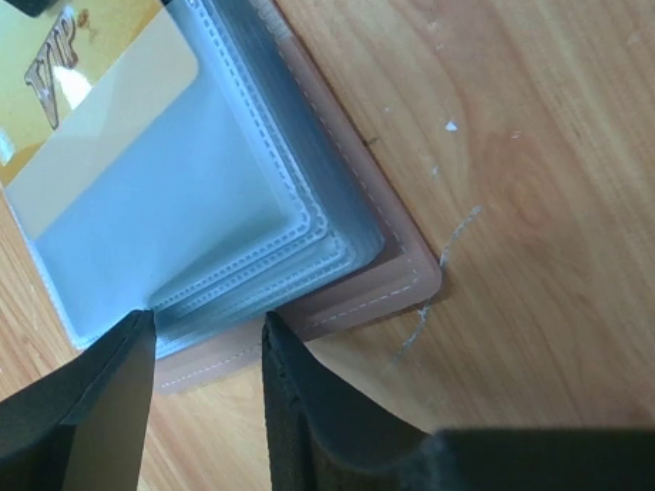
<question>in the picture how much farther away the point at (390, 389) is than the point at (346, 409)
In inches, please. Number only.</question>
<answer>2</answer>
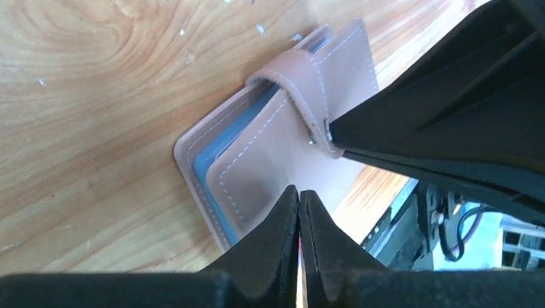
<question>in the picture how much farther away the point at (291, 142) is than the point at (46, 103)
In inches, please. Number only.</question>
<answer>2</answer>
